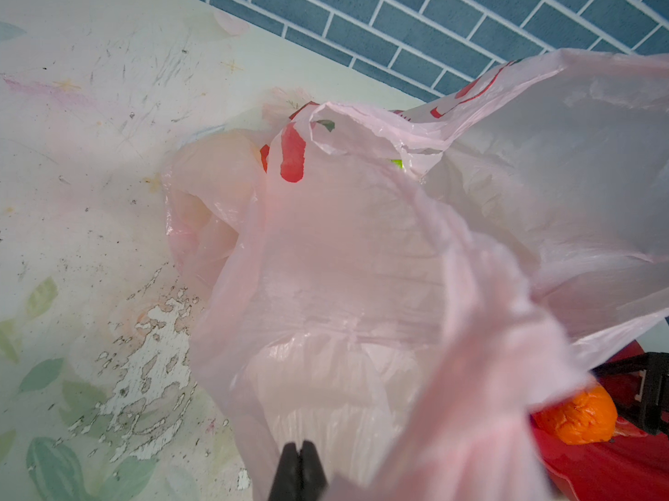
What's the distance from my viewpoint to point 605,7? [millimetres] -> approximately 556 mm
what is distance of point 98,342 to the camera
[millimetres] -> approximately 206 mm
How far is point 36,416 from me, looking through this camera? [millimetres] -> approximately 171 mm
Which would the camera see as farther away: point 98,345 or point 413,42? -> point 413,42
Estimate how far from the lens point 34,34 is. [millimetres] -> approximately 311 mm
